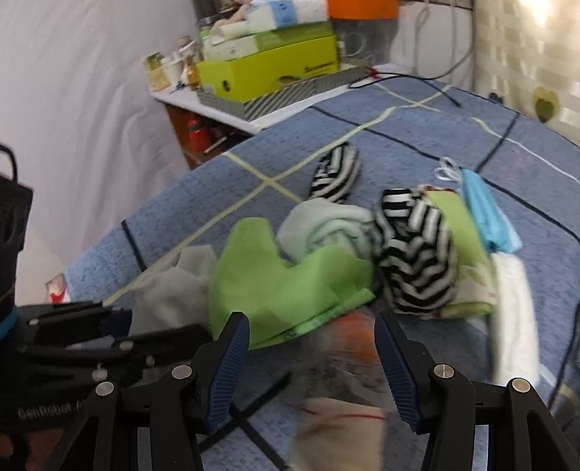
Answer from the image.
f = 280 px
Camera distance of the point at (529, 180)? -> About 9.4 in
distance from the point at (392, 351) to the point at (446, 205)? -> About 5.9 in
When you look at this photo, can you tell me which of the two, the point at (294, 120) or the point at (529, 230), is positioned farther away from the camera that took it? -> The point at (294, 120)
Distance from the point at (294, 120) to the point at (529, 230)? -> About 13.0 in
